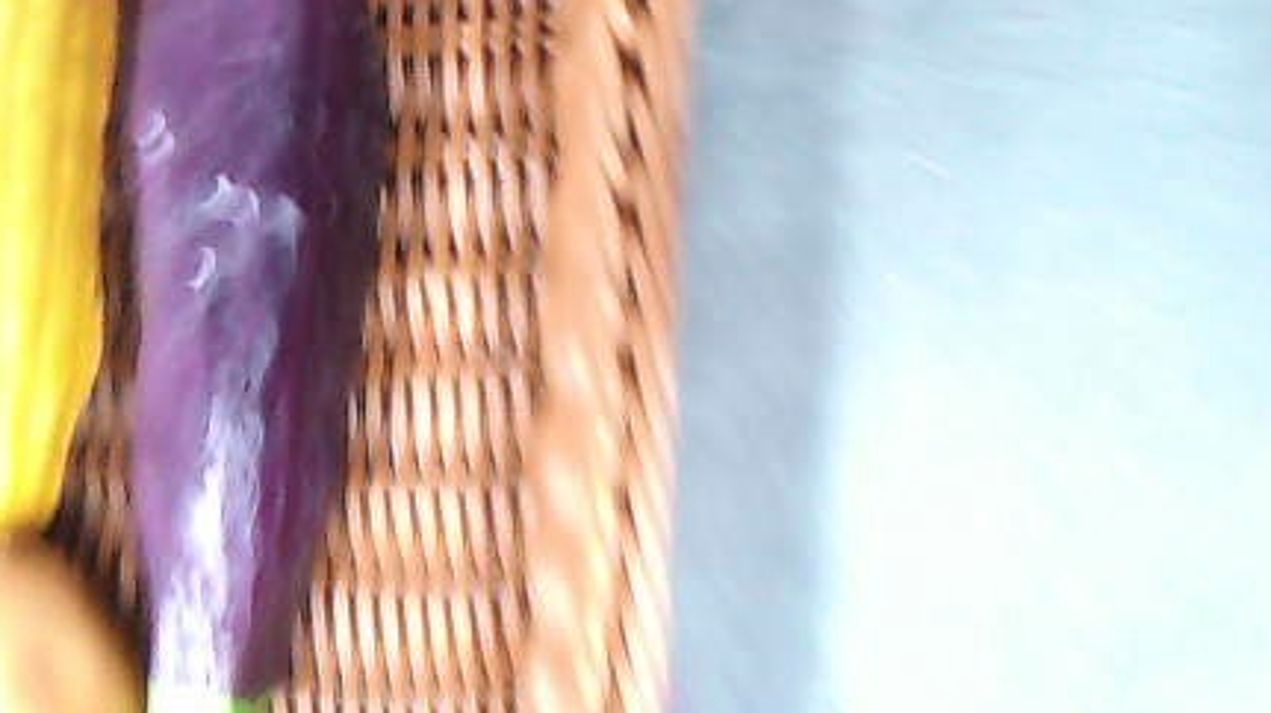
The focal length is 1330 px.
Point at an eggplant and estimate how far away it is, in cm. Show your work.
Pixel: (243, 301)
Edges: (137, 357), (358, 357)
Span in pixels = 358 - 137 = 221 px
Actual span ≈ 3.7 cm
Depth = focal length · actual span / span in pixels = 1330 · 3.7 / 221 = 22.3 cm
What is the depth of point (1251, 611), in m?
0.245
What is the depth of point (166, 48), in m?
0.211
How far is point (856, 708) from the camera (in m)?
0.262
